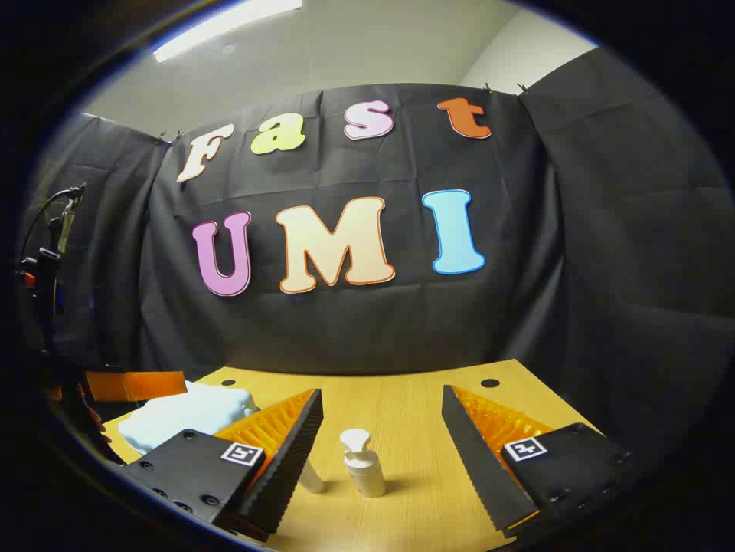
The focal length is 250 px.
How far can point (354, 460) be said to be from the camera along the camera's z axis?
0.745 ft

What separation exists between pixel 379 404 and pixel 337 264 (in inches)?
19.82

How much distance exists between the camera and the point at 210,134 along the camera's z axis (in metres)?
0.913

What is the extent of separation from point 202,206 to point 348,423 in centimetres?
107.0

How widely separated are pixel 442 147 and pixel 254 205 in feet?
2.529

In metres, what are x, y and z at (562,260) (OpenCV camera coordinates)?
(0.743, -0.077, 0.722)

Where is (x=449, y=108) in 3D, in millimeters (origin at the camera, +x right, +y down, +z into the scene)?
(351, -864, 814)

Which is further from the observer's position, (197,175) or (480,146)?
(197,175)

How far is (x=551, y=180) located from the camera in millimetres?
709

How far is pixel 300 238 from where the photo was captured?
2.636 feet

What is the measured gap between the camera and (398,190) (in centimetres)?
82.3

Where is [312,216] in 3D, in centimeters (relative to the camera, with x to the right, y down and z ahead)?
(-19.0, -23.2, 81.2)

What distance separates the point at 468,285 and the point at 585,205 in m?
0.581

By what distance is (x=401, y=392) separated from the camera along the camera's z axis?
2.150 feet

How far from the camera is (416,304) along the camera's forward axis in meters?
0.769

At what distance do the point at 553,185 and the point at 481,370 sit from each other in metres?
0.855

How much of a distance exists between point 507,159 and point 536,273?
52.0cm

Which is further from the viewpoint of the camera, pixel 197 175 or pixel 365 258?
pixel 197 175

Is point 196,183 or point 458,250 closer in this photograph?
point 458,250

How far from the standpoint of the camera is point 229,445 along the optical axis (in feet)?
0.210

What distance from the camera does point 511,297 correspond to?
29.23 inches
